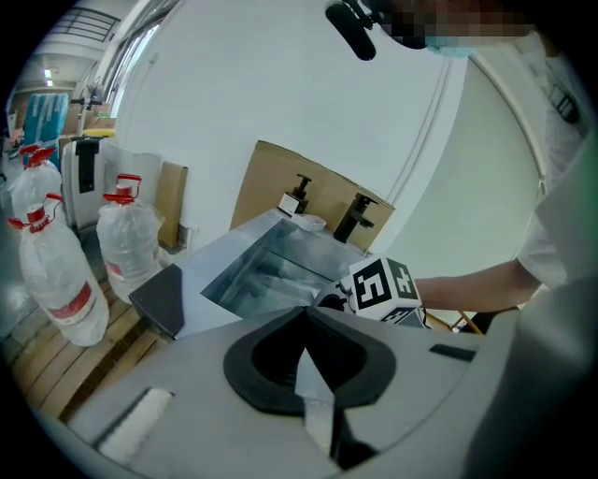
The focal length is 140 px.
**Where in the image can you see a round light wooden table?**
I can't answer that: there isn't a round light wooden table in the photo.

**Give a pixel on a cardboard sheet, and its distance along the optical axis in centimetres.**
(276, 182), 53.3 centimetres

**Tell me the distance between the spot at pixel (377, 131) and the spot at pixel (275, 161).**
41.6 centimetres

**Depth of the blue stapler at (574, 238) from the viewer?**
I don't see a blue stapler.

